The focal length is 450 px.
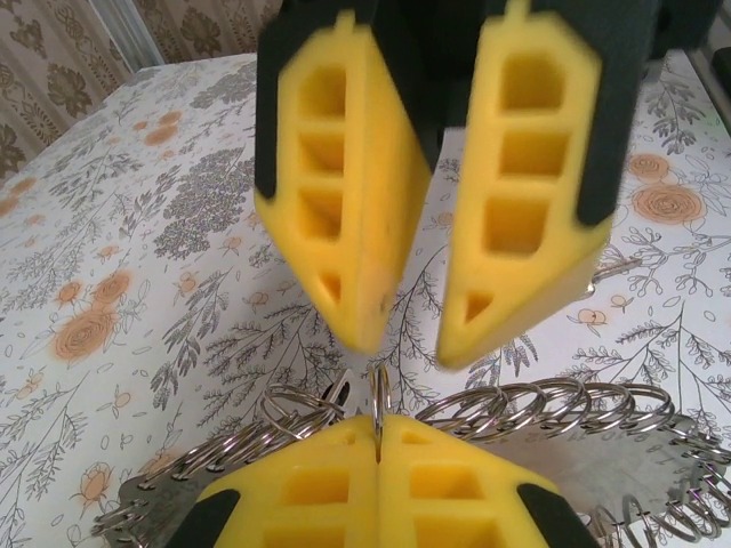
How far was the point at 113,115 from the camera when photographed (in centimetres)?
58.0

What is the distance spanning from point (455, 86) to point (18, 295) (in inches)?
15.48

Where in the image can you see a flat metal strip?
(640, 457)

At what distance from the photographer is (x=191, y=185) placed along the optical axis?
418 millimetres

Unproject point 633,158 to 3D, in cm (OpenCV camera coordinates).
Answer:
(19.0, -8.4, 31.7)

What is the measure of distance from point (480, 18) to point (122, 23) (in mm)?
779

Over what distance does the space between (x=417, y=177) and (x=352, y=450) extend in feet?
0.245

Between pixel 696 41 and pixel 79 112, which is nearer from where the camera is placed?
pixel 696 41

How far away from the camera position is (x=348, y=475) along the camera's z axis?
0.226ft

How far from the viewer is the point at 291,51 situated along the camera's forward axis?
0.089 m

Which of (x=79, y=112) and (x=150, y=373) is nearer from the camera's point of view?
(x=150, y=373)

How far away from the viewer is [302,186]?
0.295 ft

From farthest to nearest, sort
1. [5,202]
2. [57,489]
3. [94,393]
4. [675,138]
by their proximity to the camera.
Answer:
1. [5,202]
2. [675,138]
3. [94,393]
4. [57,489]

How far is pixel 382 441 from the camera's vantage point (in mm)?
78

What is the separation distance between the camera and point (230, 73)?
597 millimetres

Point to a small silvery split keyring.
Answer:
[378,394]

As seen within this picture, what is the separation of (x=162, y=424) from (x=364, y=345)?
204mm

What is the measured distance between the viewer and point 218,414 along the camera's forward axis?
245mm

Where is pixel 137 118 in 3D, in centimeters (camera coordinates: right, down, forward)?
(-29.3, -19.8, 55.7)
